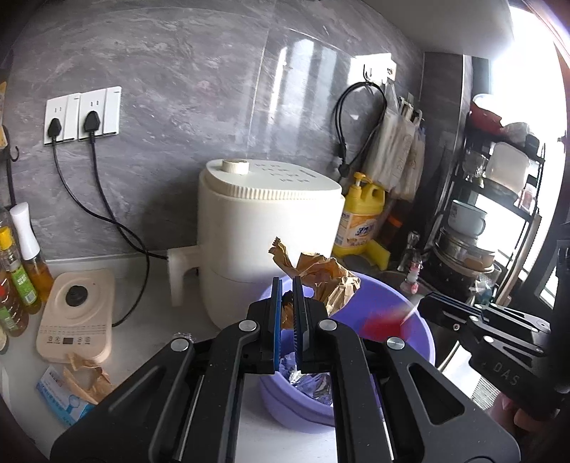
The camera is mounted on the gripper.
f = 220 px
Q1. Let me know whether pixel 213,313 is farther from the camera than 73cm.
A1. No

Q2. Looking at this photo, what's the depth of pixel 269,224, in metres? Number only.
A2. 0.245

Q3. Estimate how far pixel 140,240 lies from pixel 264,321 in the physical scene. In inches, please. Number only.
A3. 16.6

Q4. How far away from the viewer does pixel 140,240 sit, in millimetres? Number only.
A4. 389

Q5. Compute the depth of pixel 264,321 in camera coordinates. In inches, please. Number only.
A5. 3.4

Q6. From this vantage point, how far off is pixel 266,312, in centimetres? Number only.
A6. 9.1

